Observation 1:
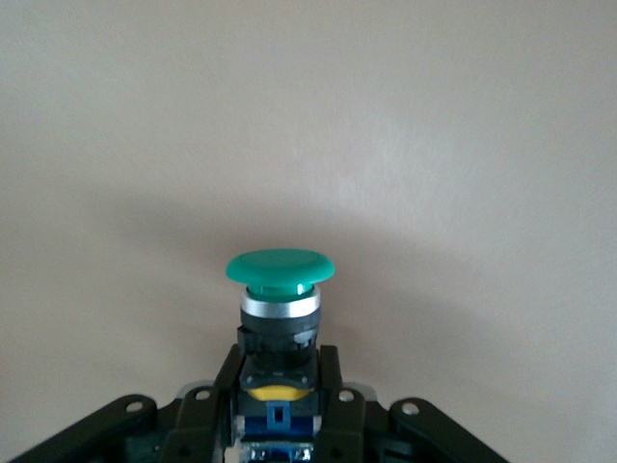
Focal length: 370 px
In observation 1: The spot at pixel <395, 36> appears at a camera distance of 0.210 metres.
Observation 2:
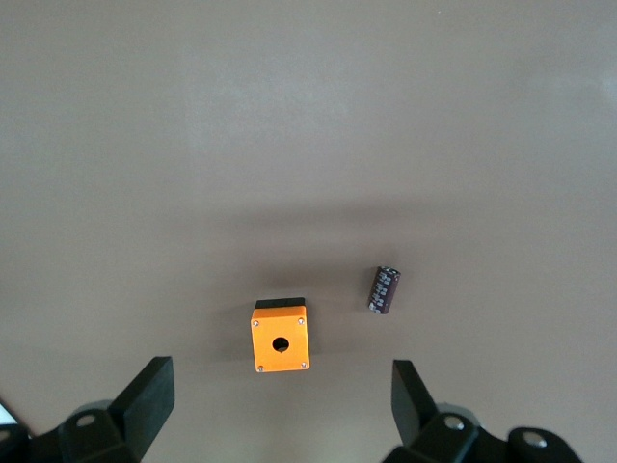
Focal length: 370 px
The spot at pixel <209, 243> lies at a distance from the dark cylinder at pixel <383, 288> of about 0.250 metres.
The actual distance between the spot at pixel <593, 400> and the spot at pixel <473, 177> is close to 0.434 metres.
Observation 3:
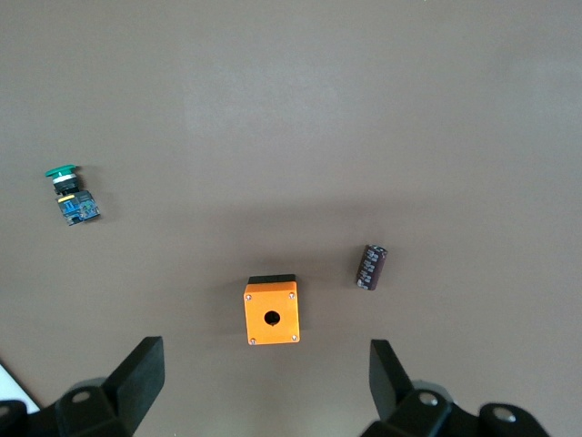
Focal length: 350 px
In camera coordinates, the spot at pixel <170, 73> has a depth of 0.474 metres.
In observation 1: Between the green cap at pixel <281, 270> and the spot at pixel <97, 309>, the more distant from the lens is the spot at pixel <97, 309>.
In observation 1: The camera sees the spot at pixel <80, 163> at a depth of 0.230 metres.
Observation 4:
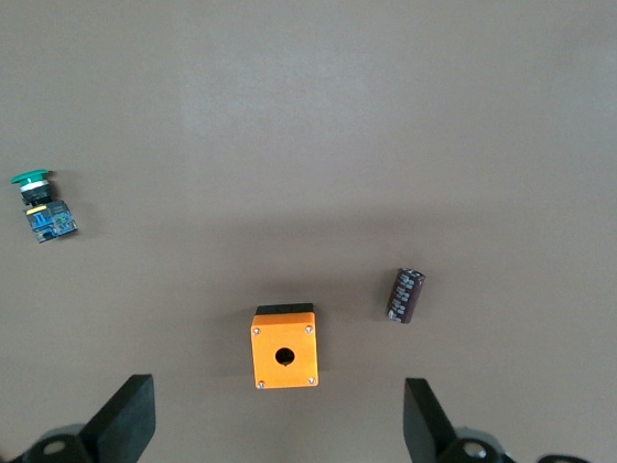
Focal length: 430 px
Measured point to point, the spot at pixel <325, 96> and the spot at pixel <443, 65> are 0.138 metres apart.
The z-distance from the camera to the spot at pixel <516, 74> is 0.485 metres.
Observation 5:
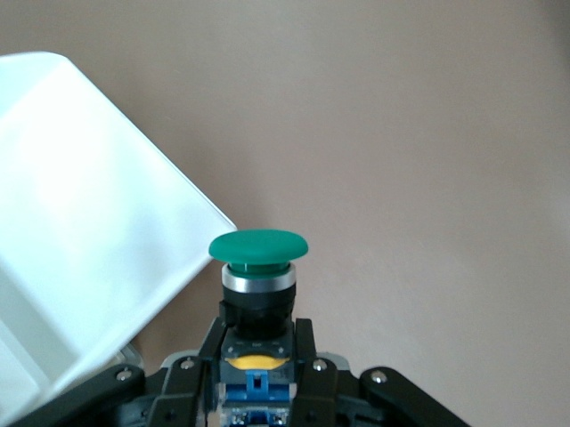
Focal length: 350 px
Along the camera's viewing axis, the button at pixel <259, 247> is 0.134 metres out.
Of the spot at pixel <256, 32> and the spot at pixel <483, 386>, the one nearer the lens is the spot at pixel <483, 386>.
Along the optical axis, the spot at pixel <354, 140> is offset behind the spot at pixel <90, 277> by 0.081 metres.
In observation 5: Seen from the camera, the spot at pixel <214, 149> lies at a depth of 0.408 metres.
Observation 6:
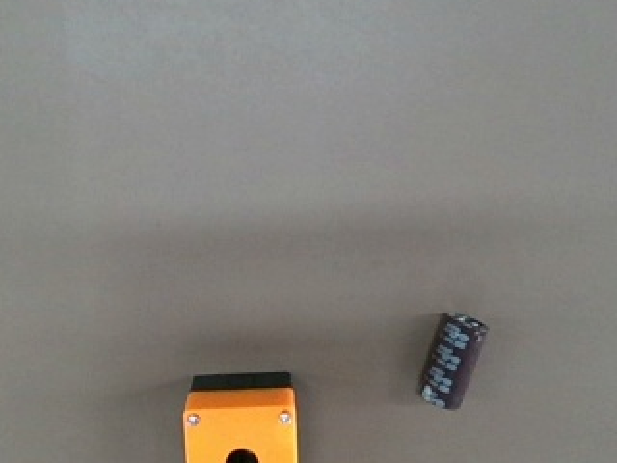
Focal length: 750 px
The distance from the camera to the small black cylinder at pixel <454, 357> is 0.513 metres.
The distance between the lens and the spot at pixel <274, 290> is 0.525 metres.
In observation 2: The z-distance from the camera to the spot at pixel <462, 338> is 0.571 metres.
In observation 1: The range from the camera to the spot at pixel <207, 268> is 0.229 metres.
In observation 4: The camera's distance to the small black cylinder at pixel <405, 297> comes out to 0.508 metres.
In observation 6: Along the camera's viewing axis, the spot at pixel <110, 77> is 0.491 metres out.
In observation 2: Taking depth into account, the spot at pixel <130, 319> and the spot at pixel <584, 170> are 0.685 metres apart.
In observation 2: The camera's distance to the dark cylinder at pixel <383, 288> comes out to 0.519 metres.
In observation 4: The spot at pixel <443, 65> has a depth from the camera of 0.482 metres.
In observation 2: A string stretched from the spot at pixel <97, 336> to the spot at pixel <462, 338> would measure 0.550 metres.
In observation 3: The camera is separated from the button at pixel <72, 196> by 0.479 metres.
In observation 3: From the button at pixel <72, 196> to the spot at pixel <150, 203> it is 0.101 metres.
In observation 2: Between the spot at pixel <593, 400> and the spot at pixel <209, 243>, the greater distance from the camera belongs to the spot at pixel <593, 400>.
